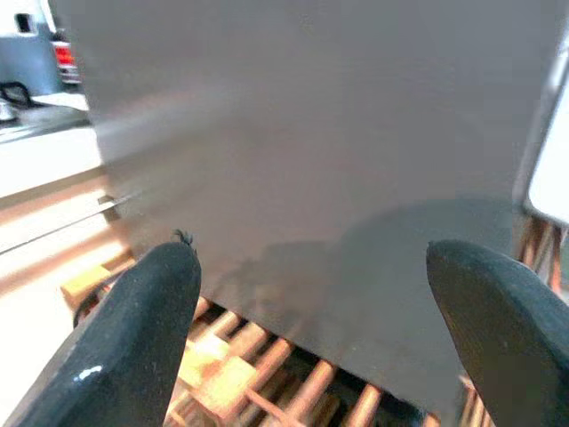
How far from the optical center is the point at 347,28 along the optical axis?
0.655 feet

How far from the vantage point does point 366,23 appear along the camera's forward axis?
0.193 meters

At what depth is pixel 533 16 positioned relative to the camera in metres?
0.154

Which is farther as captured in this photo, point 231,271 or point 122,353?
point 231,271

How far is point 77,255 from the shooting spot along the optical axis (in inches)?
17.33

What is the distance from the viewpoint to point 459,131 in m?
0.190

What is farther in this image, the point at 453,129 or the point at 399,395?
the point at 399,395

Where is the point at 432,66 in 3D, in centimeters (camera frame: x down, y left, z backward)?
(-7.5, -7.3, -18.3)

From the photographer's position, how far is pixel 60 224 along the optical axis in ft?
1.353

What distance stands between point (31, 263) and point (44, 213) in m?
0.058

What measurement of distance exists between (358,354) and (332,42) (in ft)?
0.790

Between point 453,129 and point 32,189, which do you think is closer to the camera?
point 453,129

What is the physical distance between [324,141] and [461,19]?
10.2cm

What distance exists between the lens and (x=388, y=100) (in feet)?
0.669

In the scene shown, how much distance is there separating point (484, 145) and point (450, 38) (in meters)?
0.056

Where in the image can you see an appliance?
[26, 53]

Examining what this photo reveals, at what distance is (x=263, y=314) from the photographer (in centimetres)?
36.2

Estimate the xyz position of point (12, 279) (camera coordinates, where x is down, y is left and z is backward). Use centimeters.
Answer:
(7.1, 30.0, -38.9)
